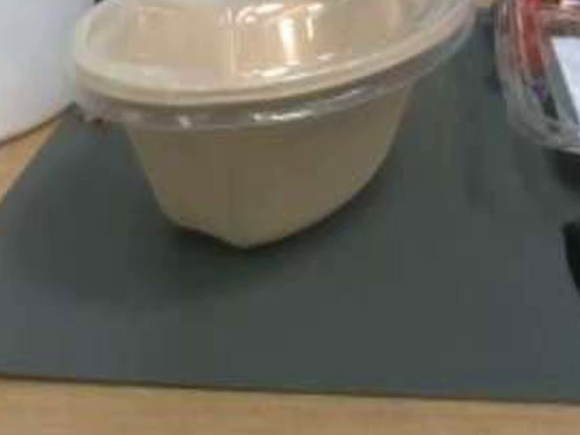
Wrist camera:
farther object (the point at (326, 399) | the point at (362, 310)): the point at (362, 310)
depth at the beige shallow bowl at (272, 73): 22.3 centimetres
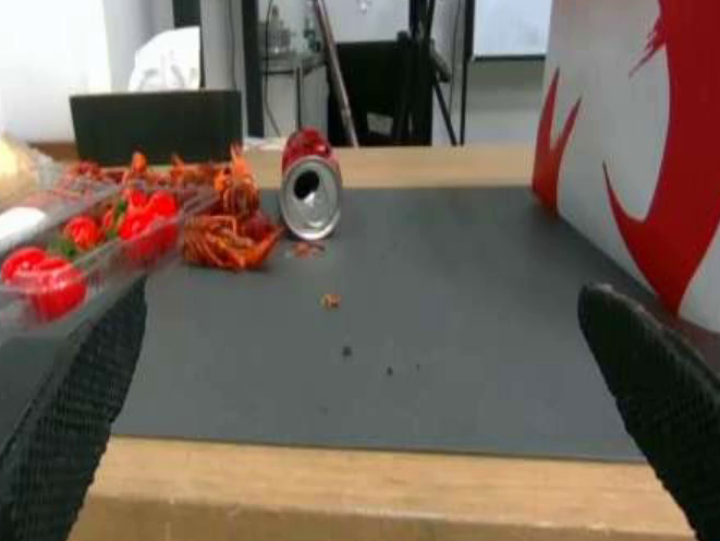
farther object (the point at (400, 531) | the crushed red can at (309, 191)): the crushed red can at (309, 191)
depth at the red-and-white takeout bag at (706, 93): 28.8 centimetres
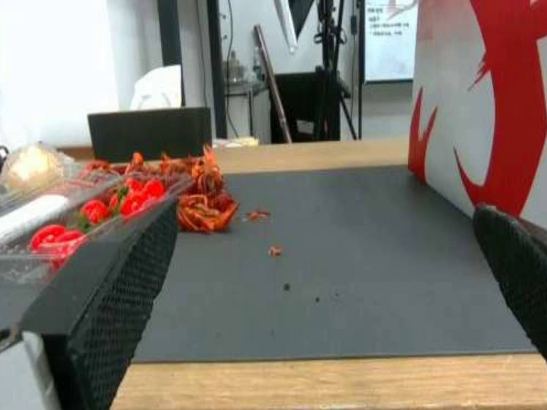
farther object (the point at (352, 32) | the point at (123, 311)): the point at (352, 32)
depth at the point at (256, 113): 227.4 centimetres
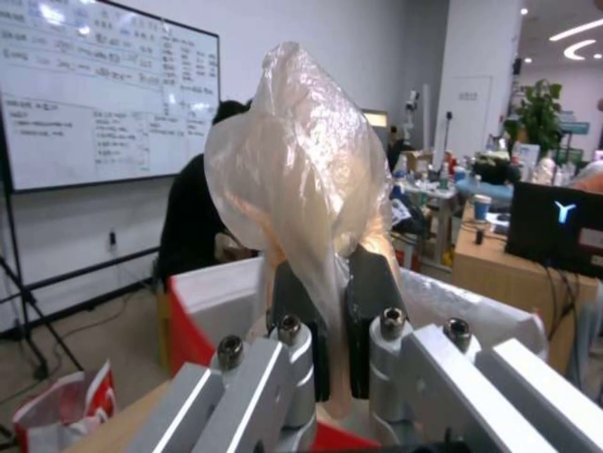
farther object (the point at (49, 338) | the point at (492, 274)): the point at (49, 338)
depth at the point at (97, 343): 202.3 centimetres
